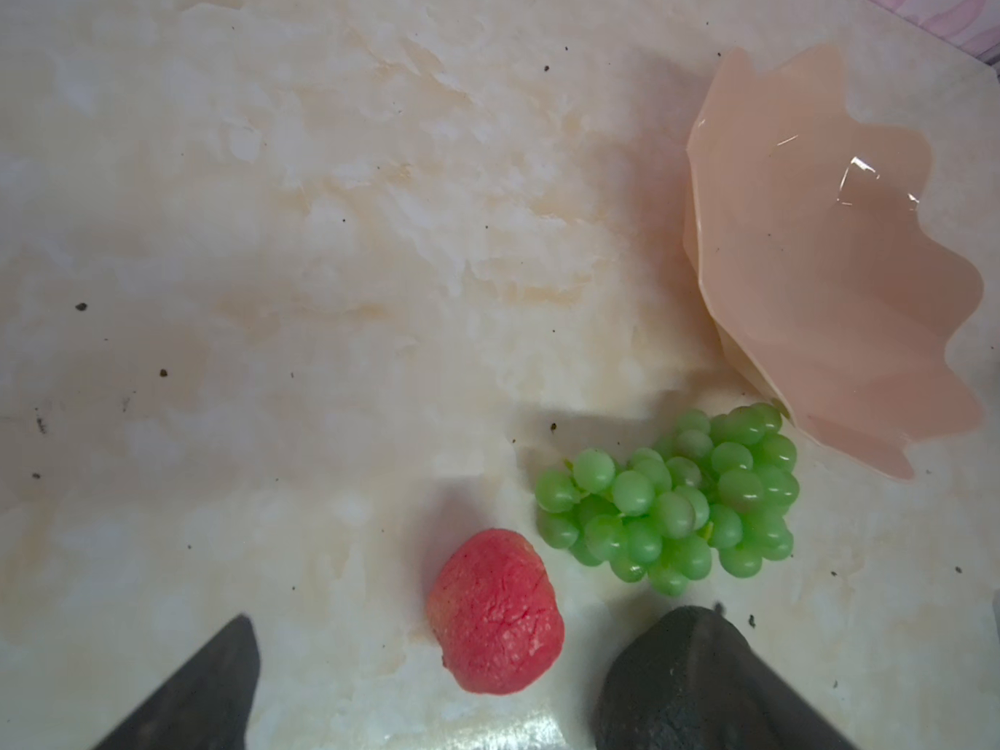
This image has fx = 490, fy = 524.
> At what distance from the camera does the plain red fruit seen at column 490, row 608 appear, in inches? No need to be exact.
7 in.
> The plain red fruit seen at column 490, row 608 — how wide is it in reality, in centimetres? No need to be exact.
5 cm.
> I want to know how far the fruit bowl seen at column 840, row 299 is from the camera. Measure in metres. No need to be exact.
0.36 m.
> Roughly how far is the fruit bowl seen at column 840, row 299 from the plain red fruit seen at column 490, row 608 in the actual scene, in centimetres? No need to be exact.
34 cm.
